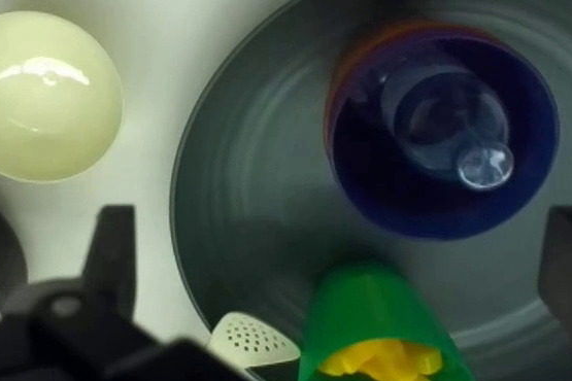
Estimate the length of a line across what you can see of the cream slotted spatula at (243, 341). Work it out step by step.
Real size: about 3.8 cm
Edge pixels: (216, 325), (281, 363)
Size in the image = sqrt((281 - 216)^2 + (363 - 325)^2) = 75 px
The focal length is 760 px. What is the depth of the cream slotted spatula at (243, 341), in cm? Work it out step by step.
Distance from the camera = focal length * real size / size in the image = 760 * 3.8 / 75 = 38.5 cm
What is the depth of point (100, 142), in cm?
35.3
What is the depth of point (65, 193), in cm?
39.6
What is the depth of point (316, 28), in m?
0.346
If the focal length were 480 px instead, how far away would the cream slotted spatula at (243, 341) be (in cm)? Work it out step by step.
Distance from the camera = focal length * real size / size in the image = 480 * 3.8 / 75 = 24.3 cm
